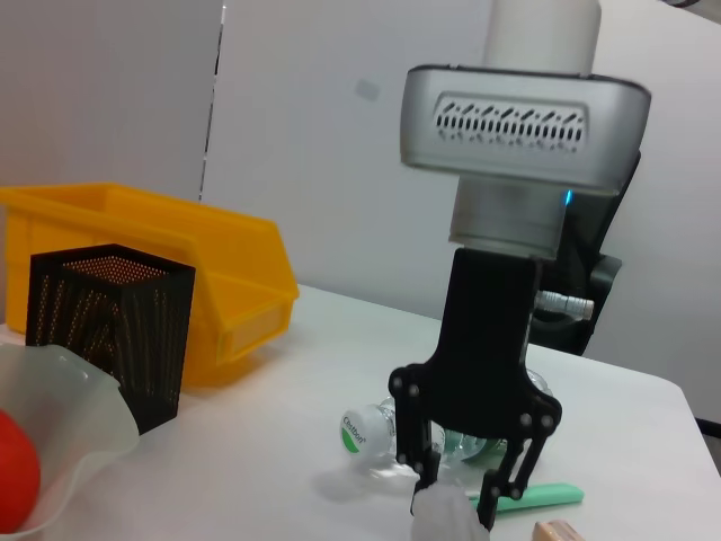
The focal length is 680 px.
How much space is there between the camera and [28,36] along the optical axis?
23.47 inches

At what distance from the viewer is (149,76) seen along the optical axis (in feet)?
2.50

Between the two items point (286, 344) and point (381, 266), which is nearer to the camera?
point (286, 344)

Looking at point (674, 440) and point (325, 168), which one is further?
point (325, 168)

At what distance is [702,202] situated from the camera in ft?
7.57

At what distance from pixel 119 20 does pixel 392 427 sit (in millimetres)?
508

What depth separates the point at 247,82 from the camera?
34.76 inches

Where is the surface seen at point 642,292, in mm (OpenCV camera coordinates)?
(1004, 67, 2397)

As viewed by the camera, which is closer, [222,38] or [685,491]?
[685,491]

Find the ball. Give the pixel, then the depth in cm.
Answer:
(445,524), 35.2 cm

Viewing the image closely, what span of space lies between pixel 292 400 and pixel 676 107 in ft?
6.95

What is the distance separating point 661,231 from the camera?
234.1 centimetres

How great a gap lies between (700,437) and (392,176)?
17.91 inches

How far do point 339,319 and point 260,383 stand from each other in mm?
227

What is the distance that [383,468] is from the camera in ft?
1.52

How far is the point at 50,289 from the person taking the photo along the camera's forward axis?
0.42 metres

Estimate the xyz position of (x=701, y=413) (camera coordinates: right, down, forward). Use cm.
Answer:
(124.2, 50.0, 247.1)

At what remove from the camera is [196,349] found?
509 millimetres
